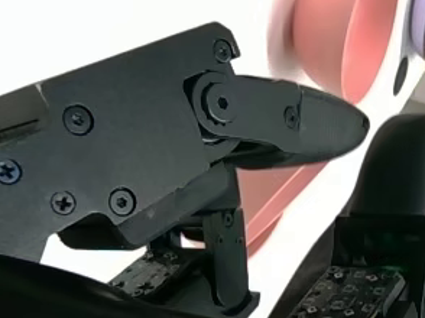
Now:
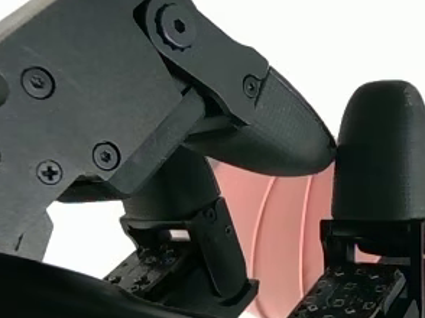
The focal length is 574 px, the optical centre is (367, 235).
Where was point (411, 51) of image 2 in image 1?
hidden
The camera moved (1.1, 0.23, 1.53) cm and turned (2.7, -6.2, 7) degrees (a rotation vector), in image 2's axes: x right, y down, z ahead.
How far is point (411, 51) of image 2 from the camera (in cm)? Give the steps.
In image 1: hidden, so can't triangulate
Depth ≈ 68.2 cm
